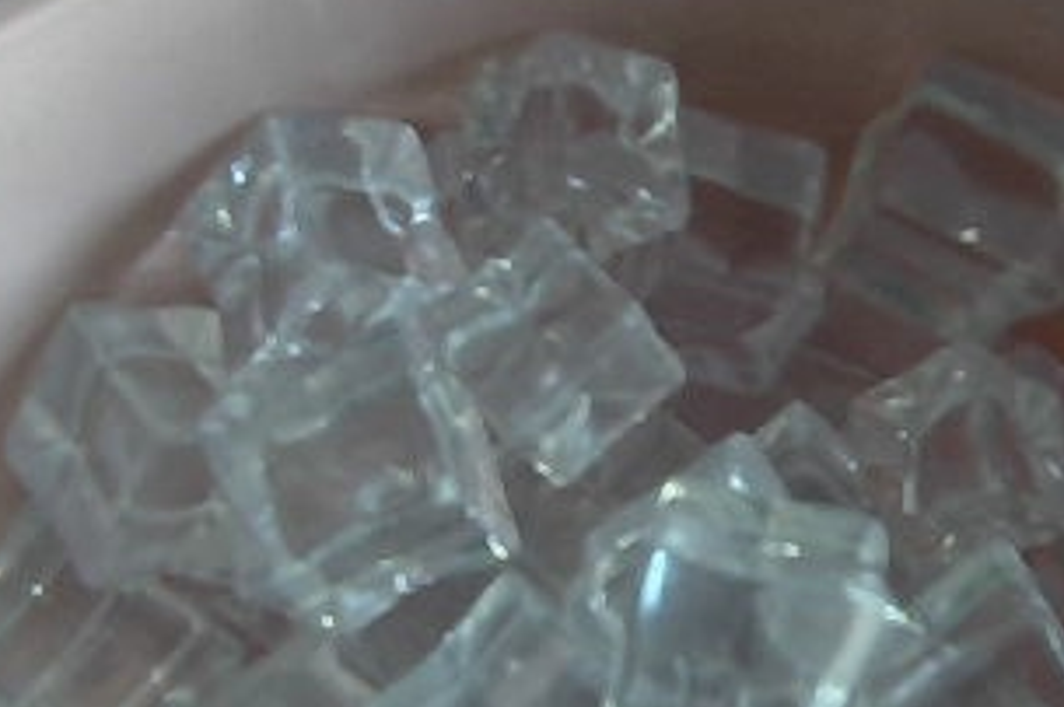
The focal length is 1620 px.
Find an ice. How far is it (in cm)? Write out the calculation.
Location: (99, 446)
Endpoints: (108, 307), (126, 583)
Apparent size = √((126 − 108)² + (583 − 307)²) = 277 px
Real size ≈ 3.0 cm
Depth = focal length × real size ÷ apparent size = 1620 × 3.0 ÷ 277 = 17.5 cm
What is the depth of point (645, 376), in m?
0.172
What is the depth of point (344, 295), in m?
0.167
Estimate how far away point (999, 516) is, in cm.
17.6
